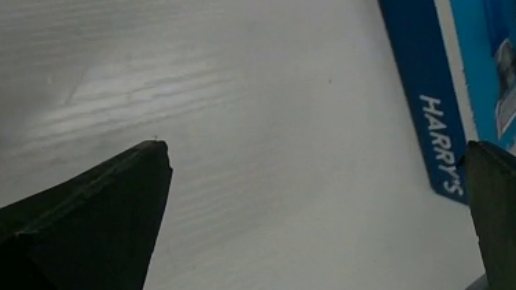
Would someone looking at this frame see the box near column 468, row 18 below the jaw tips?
No.
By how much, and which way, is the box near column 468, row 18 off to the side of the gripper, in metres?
To line the gripper up with the box near column 468, row 18, it needs to move 0.071 m right.
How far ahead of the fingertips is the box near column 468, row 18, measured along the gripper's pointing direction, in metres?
The gripper's remaining advance to be level with the box near column 468, row 18 is 0.113 m.
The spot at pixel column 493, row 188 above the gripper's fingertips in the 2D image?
No.
